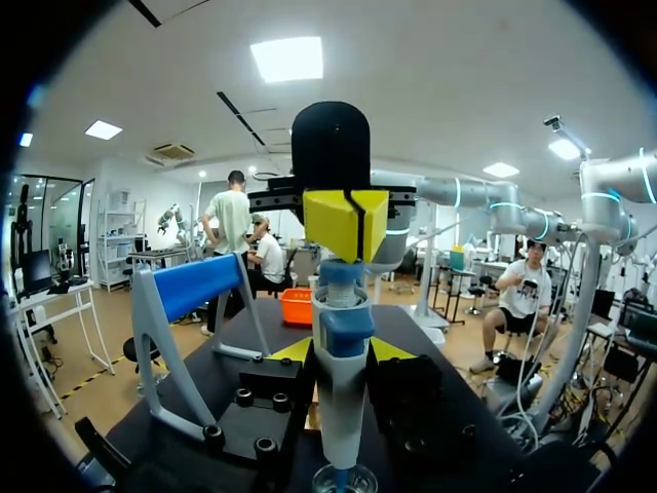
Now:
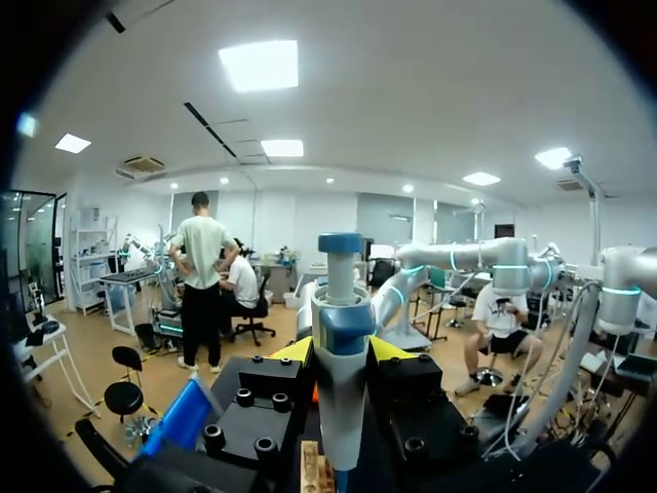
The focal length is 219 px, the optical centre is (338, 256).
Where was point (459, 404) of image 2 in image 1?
[473, 380]
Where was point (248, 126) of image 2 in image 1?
[277, 115]
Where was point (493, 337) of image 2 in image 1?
[510, 315]
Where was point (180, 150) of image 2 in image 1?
[210, 138]
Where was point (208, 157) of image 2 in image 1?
[237, 145]
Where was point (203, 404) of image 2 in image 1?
[236, 276]
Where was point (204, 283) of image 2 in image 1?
[234, 251]
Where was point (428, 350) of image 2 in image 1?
[445, 332]
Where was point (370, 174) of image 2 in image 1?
[392, 163]
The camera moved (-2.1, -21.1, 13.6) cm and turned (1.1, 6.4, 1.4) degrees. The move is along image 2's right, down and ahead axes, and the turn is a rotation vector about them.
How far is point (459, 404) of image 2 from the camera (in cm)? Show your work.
Match in image 1: (473, 380)
Lens distortion: too large to triangulate
Depth ~ 129.6 cm
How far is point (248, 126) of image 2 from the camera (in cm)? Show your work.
Match in image 1: (277, 115)
Lens distortion: too large to triangulate
Depth ~ 215.3 cm
